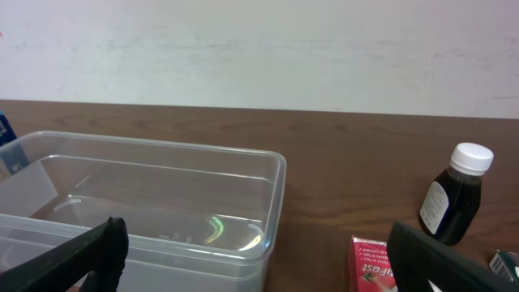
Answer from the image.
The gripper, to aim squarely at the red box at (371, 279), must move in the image down.
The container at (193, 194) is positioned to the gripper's left.
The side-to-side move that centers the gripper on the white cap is twenty centimetres to the right.
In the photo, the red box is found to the right of the gripper.
